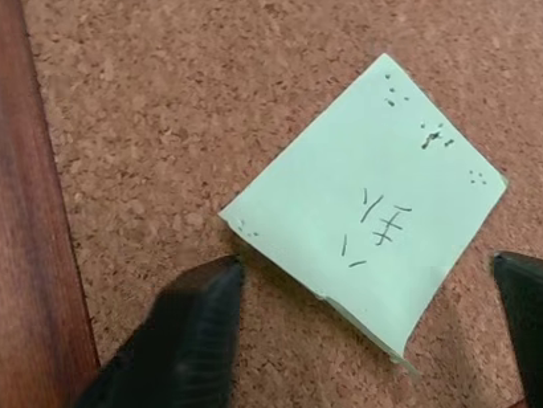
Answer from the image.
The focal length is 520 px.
Pixel 293,7 has a depth from the camera of 132 mm.
Pixel 235,106 has a depth from the camera of 117 mm.
Pixel 401,44 has a depth from the camera of 143 mm.
Pixel 384,7 has a depth from the camera of 145 mm.
